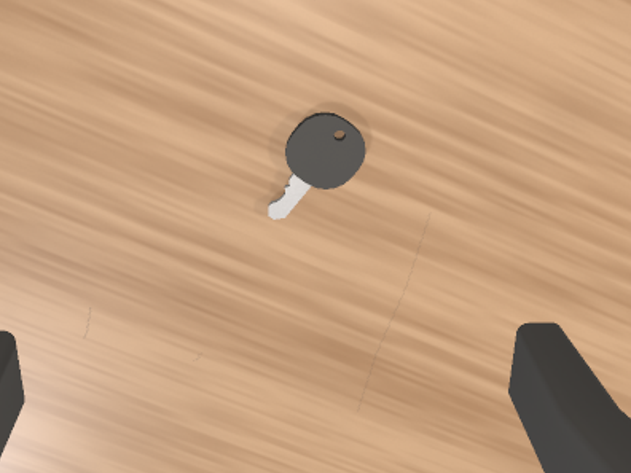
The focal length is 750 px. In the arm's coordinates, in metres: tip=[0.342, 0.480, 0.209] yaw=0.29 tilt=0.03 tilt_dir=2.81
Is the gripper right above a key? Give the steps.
Key: pixel (319, 158)
Spot straight below the gripper: (272, 168)
Gap right in the image ≈ 0.016 m
Gap up in the image ≈ 0.006 m
Image right, in the arm's axes = (cos(yaw), sin(yaw)) = (cos(0.29), sin(0.29)) = (0.958, 0.286)
Image up, in the arm's axes = (-sin(yaw), cos(yaw)) = (-0.286, 0.958)
Move = gap right * image right + gap up * image up = 0.016 * (0.958, 0.286) + 0.006 * (-0.286, 0.958) = (0.014, 0.010) m
Target = tip + move = (0.342, 0.480) + (0.014, 0.010) = (0.356, 0.490) m
Length of the move = sqrt(0.014^2 + 0.010^2) = 0.017 m
Lined up (within 0.02 m)? 0.017 < 0.02, so yes
